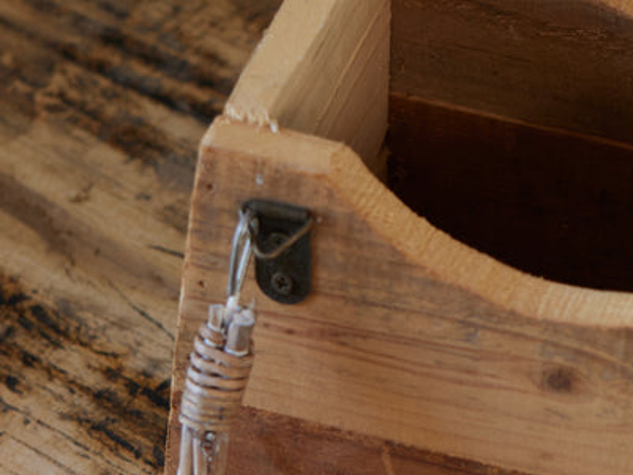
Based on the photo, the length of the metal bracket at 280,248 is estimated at 3 centimetres.
